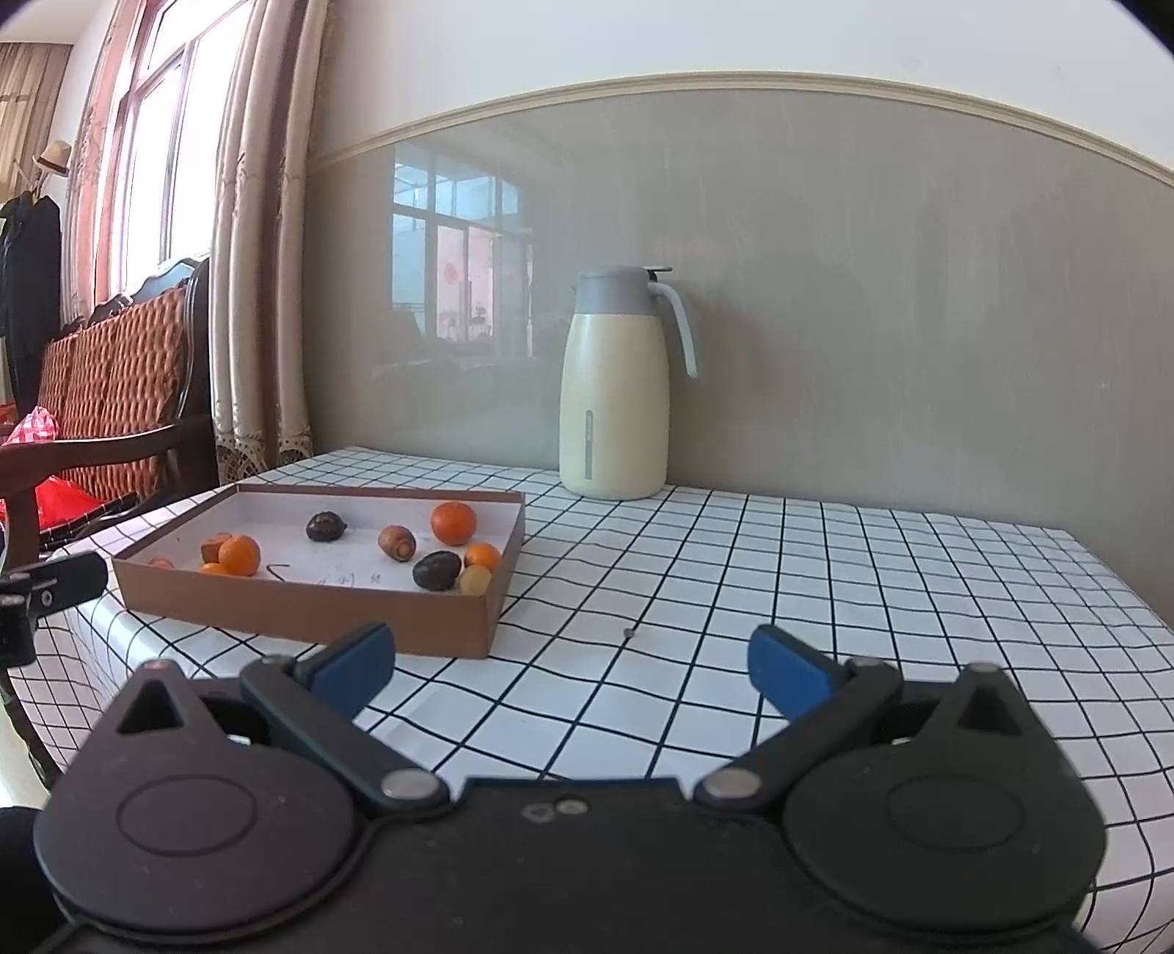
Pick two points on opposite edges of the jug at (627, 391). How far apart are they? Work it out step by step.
Real size ≈ 27.2 cm
Opposite edges: (621, 499), (636, 267)
Apparent size = √((636 - 621)² + (499 - 267)²) = 232 px
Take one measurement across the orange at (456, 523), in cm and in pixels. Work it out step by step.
Real size ≈ 4.3 cm
Opposite edges: (431, 523), (476, 523)
Apparent size = 476 - 431 = 45 px
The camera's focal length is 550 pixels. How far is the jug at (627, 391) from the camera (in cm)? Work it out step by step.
Distance = focal length · real size / apparent size = 550 · 27.2 / 232 = 64.5 cm
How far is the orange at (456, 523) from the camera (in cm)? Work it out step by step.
Distance = focal length · real size / apparent size = 550 · 4.3 / 45 = 52.6 cm
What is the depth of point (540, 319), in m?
0.744
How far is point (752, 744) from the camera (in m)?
0.257
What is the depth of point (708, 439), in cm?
69.6
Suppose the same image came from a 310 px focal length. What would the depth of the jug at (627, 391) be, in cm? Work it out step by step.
Distance = focal length · real size / apparent size = 310 · 27.2 / 232 = 36.3 cm
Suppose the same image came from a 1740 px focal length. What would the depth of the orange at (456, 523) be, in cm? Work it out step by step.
Distance = focal length · real size / apparent size = 1740 · 4.3 / 45 = 166.3 cm
